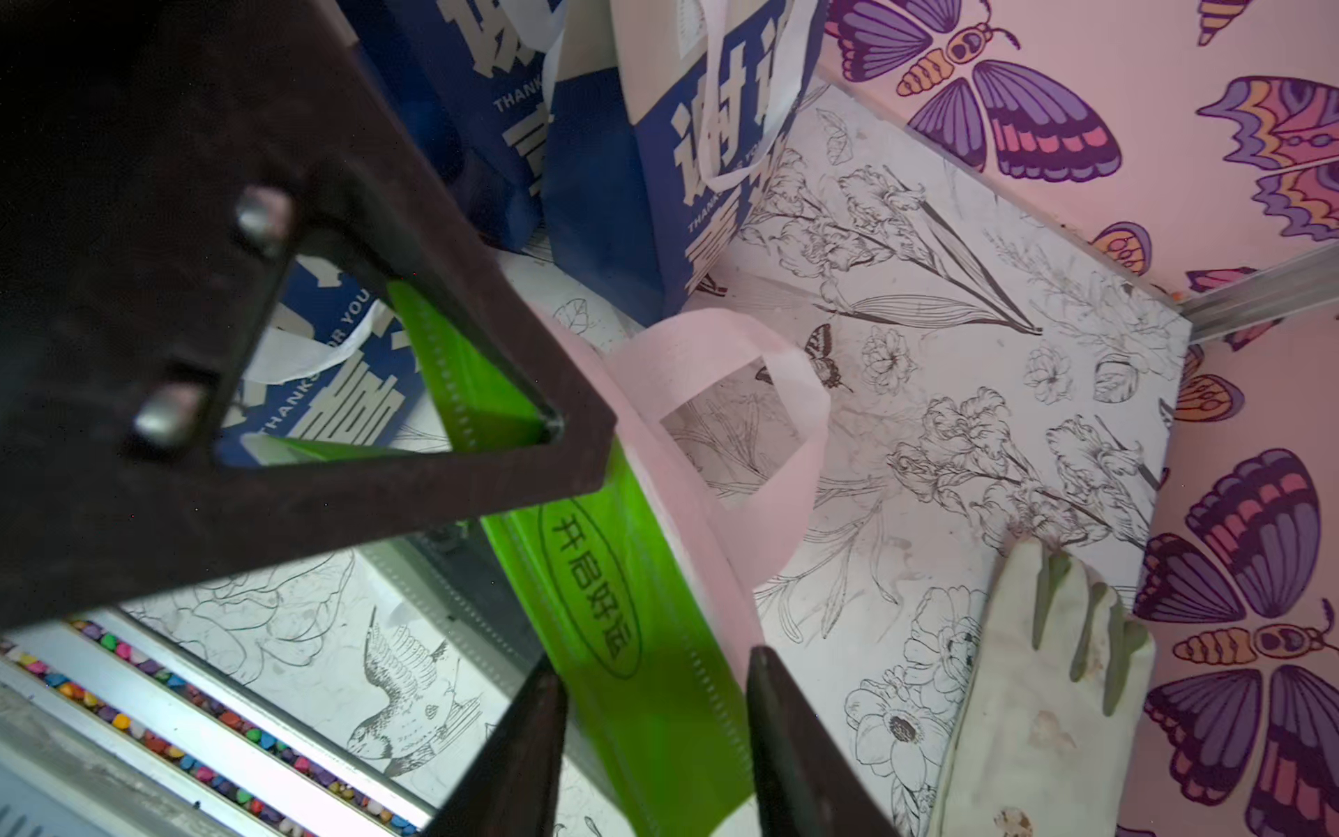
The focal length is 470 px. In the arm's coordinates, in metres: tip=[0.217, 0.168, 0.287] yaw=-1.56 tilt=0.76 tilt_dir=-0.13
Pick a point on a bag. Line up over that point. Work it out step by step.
Bag: at (644, 207)
Spot straight below the gripper: (660, 679)
Error right in the image ≈ 0.006 m (as if seen from straight overhead; perspective puts the point's pixel left of the landing spot)
Error up in the image ≈ 0.206 m
Image right, in the arm's axes = (cos(yaw), sin(yaw)) = (cos(-1.56), sin(-1.56)) = (0.011, -1.000)
Image up, in the arm's axes = (-sin(yaw), cos(yaw)) = (1.000, 0.011)
Move = error right × image right + error up × image up = 0.006 × (0.011, -1.000) + 0.206 × (1.000, 0.011) = (0.206, -0.004) m
Goal = tip + move = (0.217, 0.168) + (0.206, -0.004) = (0.423, 0.164) m
Distance to move = √(0.206² + (-0.004)²) = 0.206 m
Lined up before the move (within 0.02 m)? 0.206 ≥ 0.02, so no
